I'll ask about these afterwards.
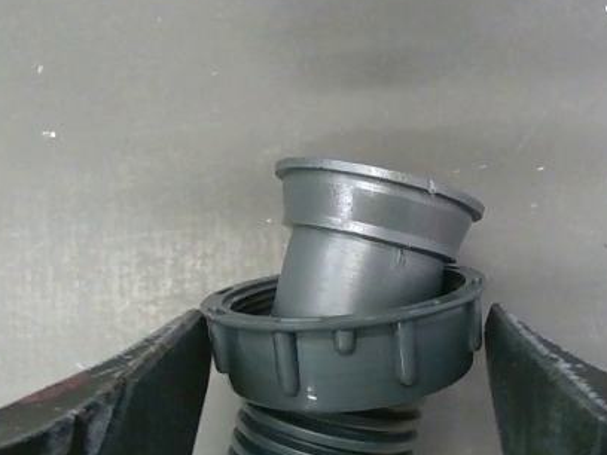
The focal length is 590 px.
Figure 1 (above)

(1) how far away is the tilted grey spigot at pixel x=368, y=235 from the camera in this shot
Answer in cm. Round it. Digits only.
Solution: 13
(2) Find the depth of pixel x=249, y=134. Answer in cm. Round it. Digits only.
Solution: 19
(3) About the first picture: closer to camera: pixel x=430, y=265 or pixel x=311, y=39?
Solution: pixel x=430, y=265
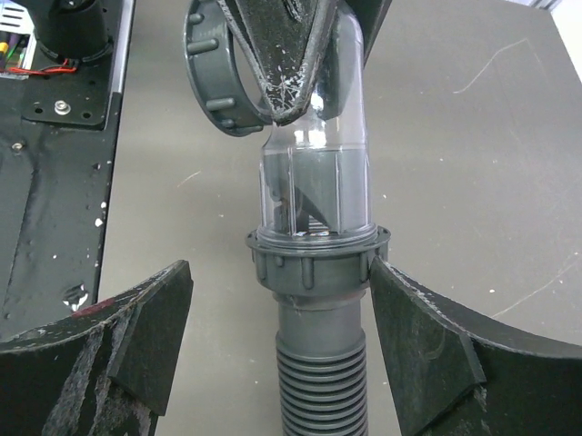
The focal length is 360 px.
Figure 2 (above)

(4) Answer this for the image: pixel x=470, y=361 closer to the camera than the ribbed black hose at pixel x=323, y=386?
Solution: yes
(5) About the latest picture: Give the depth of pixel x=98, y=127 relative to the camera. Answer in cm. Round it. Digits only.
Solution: 34
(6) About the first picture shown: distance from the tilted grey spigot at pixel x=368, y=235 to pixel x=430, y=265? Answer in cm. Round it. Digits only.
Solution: 2
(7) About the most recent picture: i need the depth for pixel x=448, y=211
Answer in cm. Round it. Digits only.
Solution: 42
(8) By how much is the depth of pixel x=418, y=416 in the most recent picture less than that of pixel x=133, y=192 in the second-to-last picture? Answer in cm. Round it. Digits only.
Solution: 9
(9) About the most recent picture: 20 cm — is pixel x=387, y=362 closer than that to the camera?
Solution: yes
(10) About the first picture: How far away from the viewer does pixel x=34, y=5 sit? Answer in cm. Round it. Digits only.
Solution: 19
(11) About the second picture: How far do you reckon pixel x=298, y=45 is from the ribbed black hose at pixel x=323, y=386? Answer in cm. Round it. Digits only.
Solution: 14
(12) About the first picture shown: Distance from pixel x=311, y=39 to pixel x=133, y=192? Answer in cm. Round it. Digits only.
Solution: 7
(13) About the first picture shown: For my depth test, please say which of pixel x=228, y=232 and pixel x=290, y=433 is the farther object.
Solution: pixel x=228, y=232
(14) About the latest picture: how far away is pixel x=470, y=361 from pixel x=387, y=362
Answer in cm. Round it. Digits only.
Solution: 6
